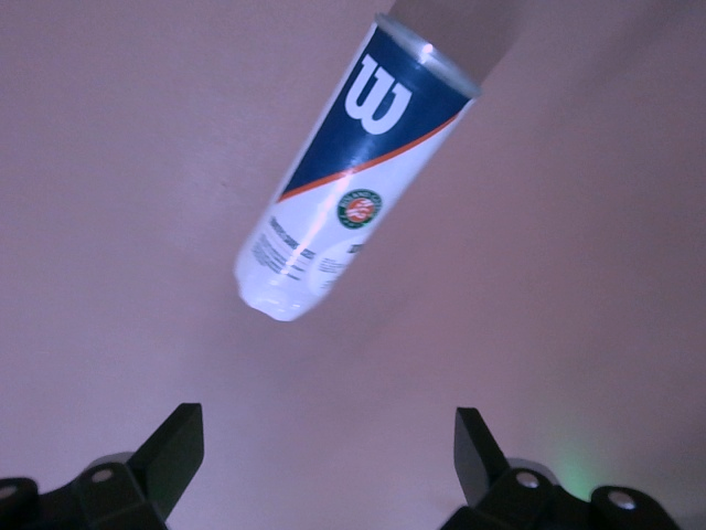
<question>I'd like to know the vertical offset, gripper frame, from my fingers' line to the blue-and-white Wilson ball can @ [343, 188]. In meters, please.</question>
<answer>up 0.102 m</answer>
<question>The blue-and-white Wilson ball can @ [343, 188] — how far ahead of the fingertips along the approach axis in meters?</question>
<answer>approx. 0.101 m</answer>
